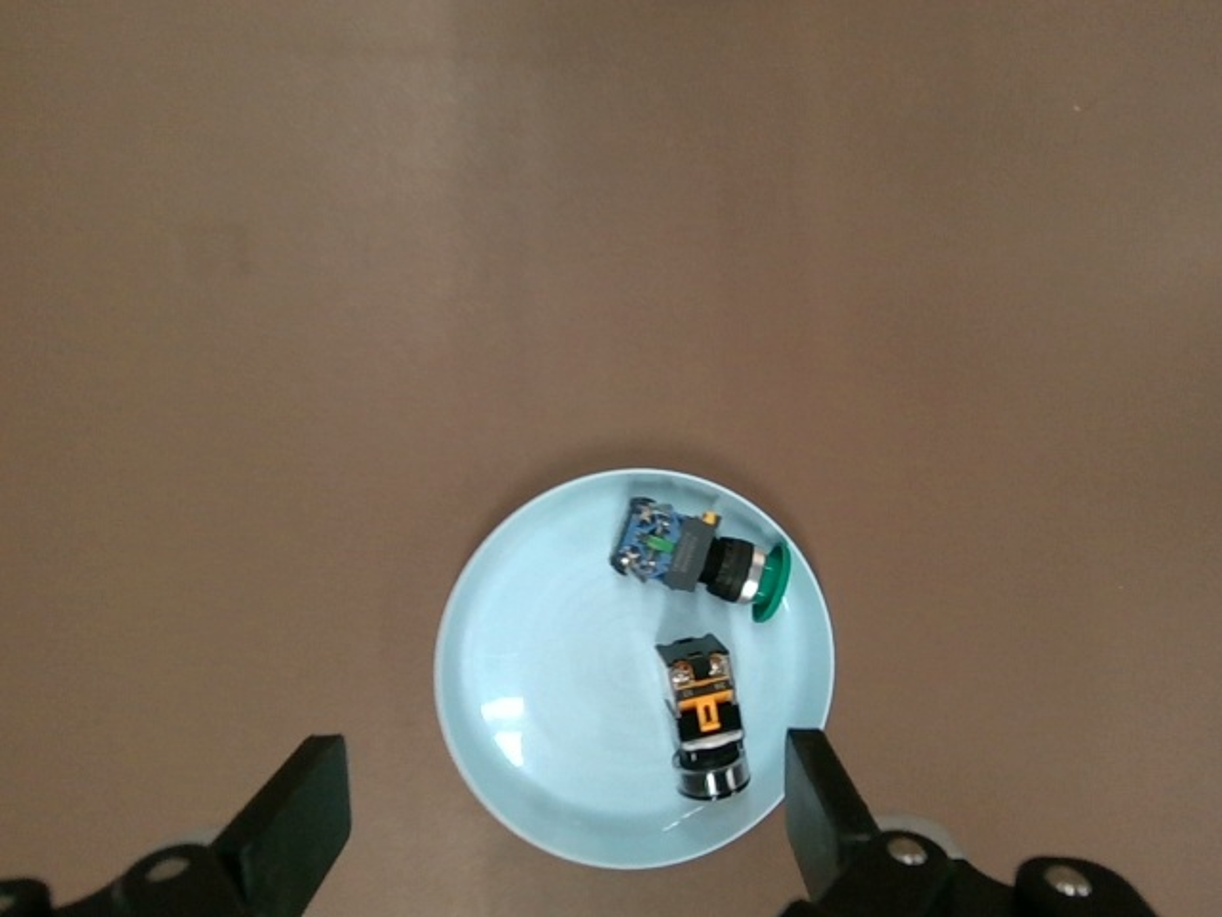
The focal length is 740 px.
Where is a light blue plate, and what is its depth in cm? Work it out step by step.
Position in the image: (554, 667)
Edge pixels: (534, 845), (730, 491)
Span in the image = √((730 - 534)² + (845 - 491)²) = 405 px
Physical span ≈ 18.6 cm
Distance from the camera = focal length × physical span / span in the image = 740 × 18.6 / 405 = 34.0 cm
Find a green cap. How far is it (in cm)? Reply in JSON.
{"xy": [697, 556], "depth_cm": 32.9}
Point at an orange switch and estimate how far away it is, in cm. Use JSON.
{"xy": [701, 715], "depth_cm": 32.6}
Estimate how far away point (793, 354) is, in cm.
36.2
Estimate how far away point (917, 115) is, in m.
0.37
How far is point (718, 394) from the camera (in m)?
0.36
